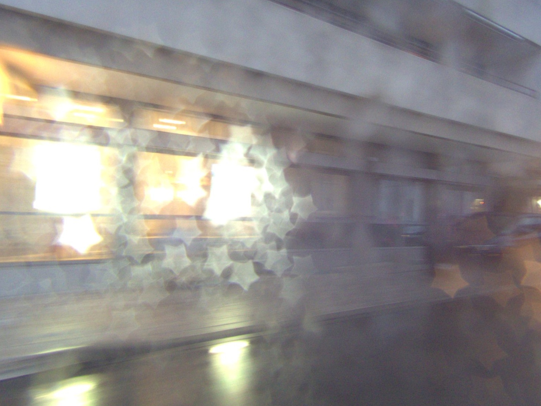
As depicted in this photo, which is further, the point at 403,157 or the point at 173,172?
the point at 403,157

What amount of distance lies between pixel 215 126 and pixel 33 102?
148 inches

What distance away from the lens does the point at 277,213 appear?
937 centimetres

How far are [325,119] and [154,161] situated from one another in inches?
158

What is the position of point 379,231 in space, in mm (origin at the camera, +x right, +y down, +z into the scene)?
(3289, 827, 11385)

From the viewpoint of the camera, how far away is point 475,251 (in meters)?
8.37

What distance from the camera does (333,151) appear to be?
10208mm

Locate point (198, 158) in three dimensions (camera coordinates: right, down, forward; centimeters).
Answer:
(-161, -96, 816)

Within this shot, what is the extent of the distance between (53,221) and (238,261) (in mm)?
3753

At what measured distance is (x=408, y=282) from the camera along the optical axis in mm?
8057

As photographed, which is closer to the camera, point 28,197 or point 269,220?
point 28,197

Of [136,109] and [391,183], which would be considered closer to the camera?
[136,109]

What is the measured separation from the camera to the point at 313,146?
979 centimetres

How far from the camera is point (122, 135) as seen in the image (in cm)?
690

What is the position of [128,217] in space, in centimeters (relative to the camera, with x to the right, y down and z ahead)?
(-280, 27, 708)

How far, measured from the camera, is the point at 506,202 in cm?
1561

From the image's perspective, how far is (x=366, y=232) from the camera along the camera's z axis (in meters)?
10.9

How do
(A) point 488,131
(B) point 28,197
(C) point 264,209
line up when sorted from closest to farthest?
1. (B) point 28,197
2. (C) point 264,209
3. (A) point 488,131

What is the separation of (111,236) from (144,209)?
0.91 m

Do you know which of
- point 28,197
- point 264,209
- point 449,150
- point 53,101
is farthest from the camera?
point 449,150

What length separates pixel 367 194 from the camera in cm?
1096

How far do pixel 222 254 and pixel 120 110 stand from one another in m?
3.54

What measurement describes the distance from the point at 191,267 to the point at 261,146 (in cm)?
318
